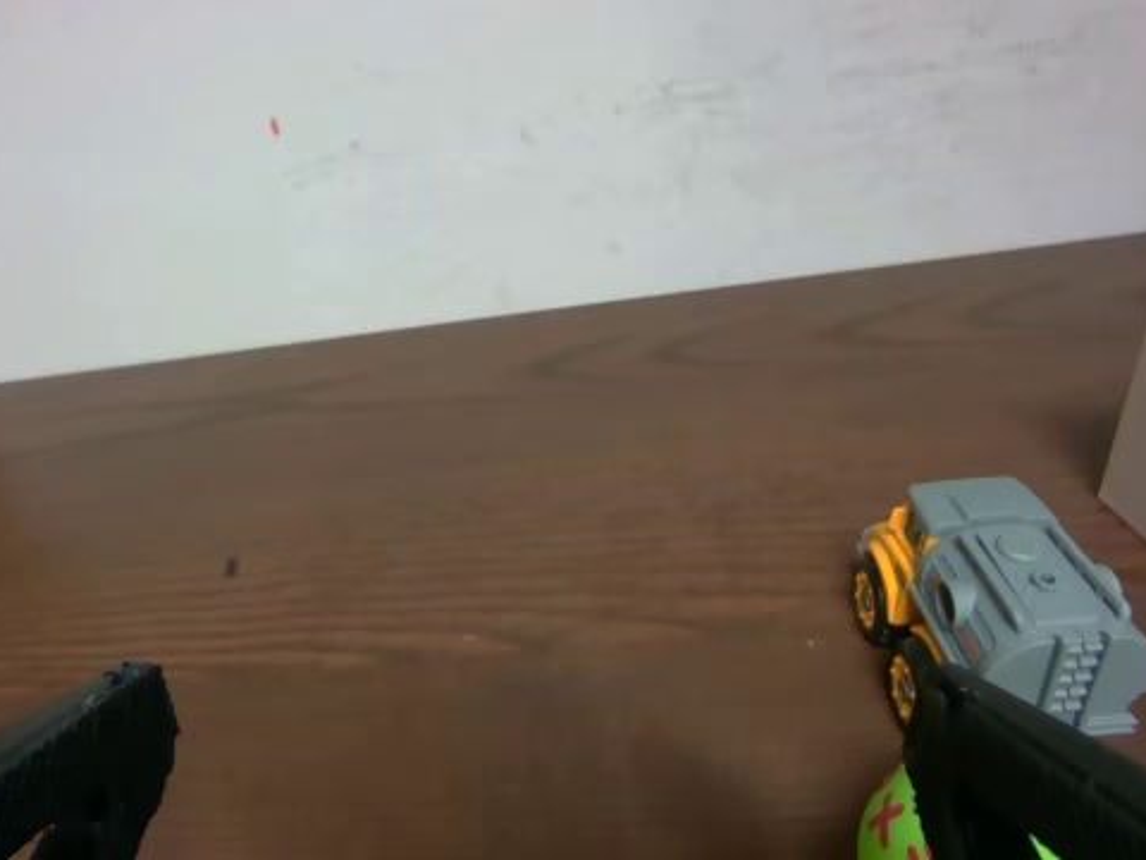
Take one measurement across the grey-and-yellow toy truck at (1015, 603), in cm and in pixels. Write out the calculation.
Real size ≈ 9.6 cm
Endpoints: (852, 591), (1131, 612)
Apparent size = √((1131 − 852)² + (612 − 591)²) = 280 px
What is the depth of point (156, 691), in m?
0.095
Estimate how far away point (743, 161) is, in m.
0.540
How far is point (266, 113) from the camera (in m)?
0.528
